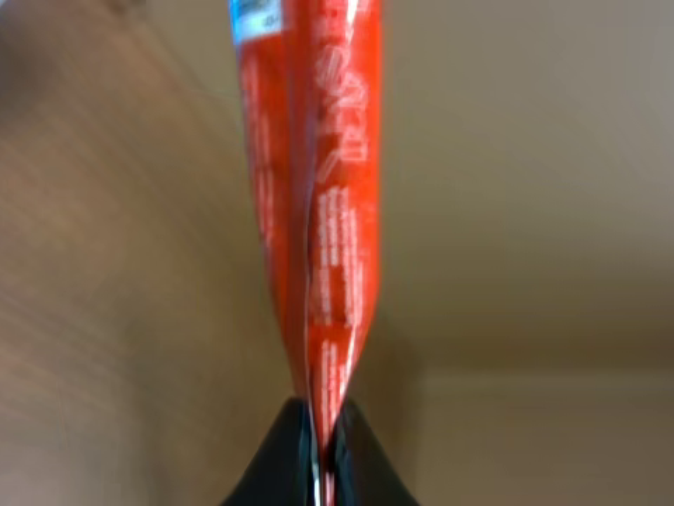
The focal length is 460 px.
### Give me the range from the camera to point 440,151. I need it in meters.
0.388

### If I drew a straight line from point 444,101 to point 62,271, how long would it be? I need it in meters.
0.288

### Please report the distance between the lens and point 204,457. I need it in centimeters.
34.2

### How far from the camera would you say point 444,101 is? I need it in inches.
13.7

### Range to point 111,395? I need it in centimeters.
28.0

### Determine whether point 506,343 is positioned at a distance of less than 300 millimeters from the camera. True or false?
false

